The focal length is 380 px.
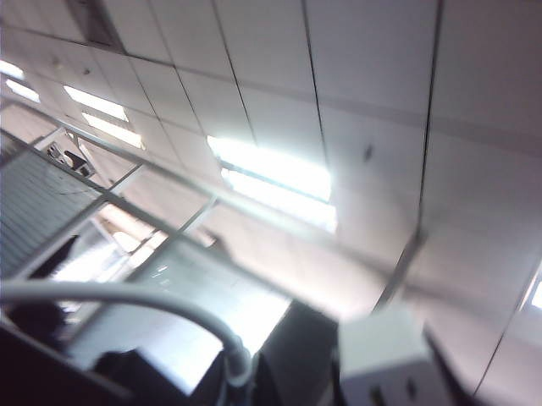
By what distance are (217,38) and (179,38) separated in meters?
0.333

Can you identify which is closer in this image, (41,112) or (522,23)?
(522,23)

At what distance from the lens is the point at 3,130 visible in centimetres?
393.6

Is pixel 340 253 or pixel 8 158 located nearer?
pixel 340 253

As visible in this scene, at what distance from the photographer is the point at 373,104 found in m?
1.688

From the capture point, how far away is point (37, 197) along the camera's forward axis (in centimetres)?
319.7

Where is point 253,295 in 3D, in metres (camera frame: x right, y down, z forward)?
(-0.138, 0.511, 2.140)

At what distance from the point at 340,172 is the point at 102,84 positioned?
2.314 m

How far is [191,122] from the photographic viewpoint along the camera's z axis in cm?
280.1

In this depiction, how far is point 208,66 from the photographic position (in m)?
2.222

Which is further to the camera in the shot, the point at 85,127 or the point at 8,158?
the point at 85,127

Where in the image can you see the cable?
[126,294]

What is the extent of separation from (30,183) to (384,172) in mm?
3037

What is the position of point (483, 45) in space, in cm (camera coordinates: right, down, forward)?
(66.3, -51.5, 125.0)

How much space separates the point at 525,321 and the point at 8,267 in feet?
10.653

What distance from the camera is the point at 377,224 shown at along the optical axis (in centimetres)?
227.7

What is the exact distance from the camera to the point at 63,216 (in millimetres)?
2985

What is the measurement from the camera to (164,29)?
224.4cm
